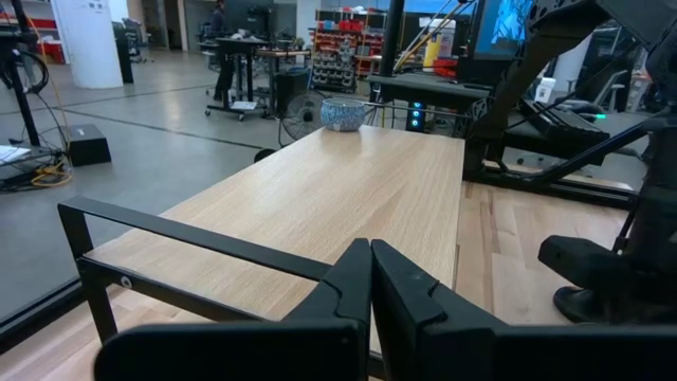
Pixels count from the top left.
Question: Depth-wise, the surface at x=613, y=227 or the surface at x=472, y=138: which comes first?
(a) the surface at x=613, y=227
(b) the surface at x=472, y=138
Answer: a

Question: nearer the camera? the surface at x=502, y=200 or the surface at x=447, y=322
(a) the surface at x=447, y=322
(b) the surface at x=502, y=200
Answer: a

Question: Check whether the surface at x=423, y=303 lies at a greater depth than the surface at x=653, y=187.
(a) No
(b) Yes
Answer: a

Question: Tell me the distance between the surface at x=423, y=303 and the surface at x=501, y=97.
(a) 32.2 centimeters
(b) 62.9 centimeters
Answer: b

Question: How much is the distance from the surface at x=447, y=322 to the surface at x=653, y=187?
(a) 33.5 centimeters
(b) 21.5 centimeters
Answer: a

Question: Estimate the real-world distance between the surface at x=502, y=200 and the surface at x=472, y=138.
(a) 3.2 centimeters
(b) 14.5 centimeters
(c) 6.8 centimeters
(d) 30.9 centimeters
Answer: b

